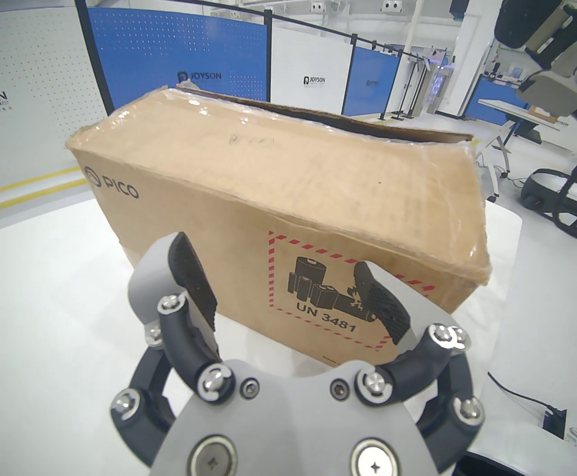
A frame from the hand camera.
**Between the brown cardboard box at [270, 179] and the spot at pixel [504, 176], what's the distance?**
around 336.4cm

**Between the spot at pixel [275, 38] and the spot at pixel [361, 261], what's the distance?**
around 274.1cm

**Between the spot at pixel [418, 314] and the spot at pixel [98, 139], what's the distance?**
around 23.7cm

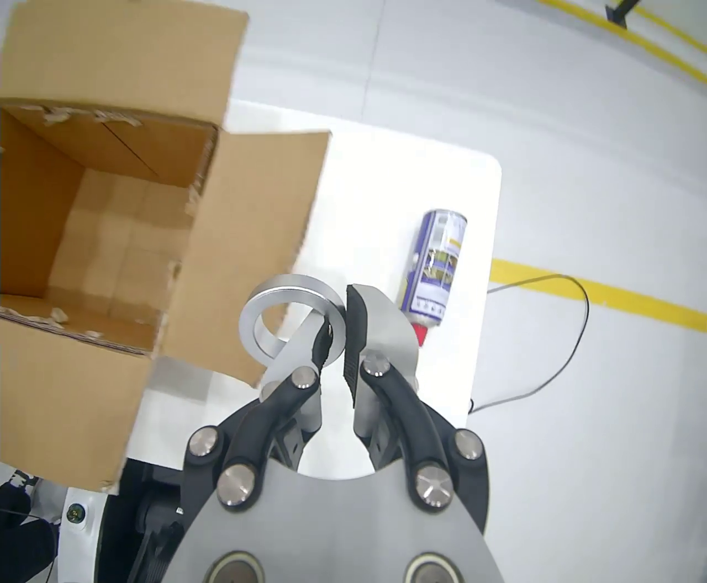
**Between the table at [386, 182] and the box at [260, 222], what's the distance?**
around 27.6cm

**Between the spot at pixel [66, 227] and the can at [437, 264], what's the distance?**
around 57.1cm

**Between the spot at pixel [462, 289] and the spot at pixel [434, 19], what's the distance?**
around 166.1cm

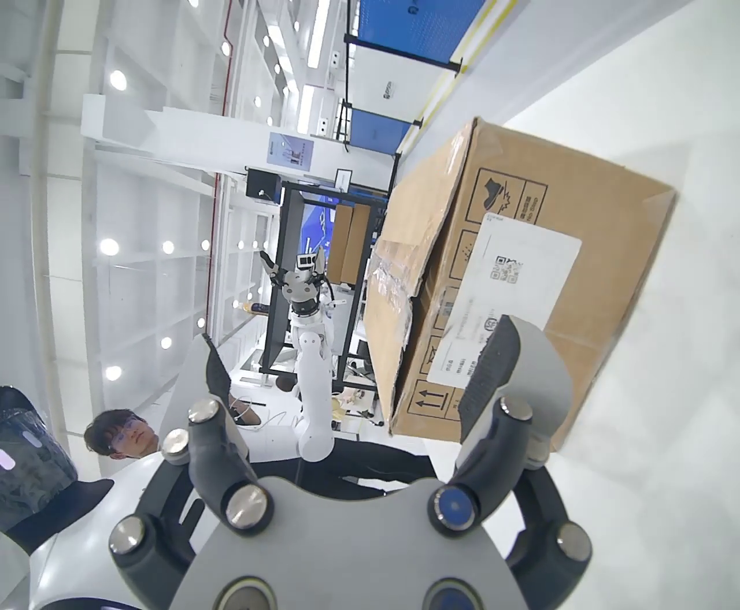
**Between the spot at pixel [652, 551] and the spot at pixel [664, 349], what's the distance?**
around 13.1cm

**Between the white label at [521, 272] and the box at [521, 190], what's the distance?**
around 5.5cm

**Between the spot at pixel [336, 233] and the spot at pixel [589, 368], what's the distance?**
around 97.3cm

